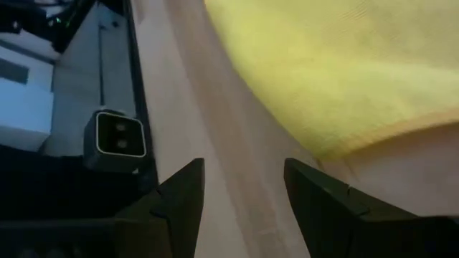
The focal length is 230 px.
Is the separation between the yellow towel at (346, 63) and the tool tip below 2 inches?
Nope
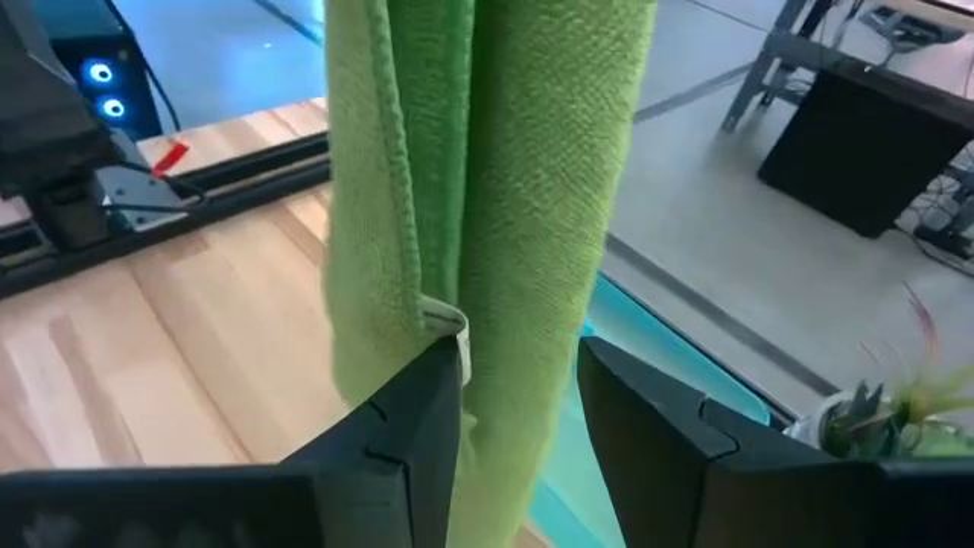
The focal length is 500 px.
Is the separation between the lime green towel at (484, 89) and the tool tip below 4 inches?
Yep
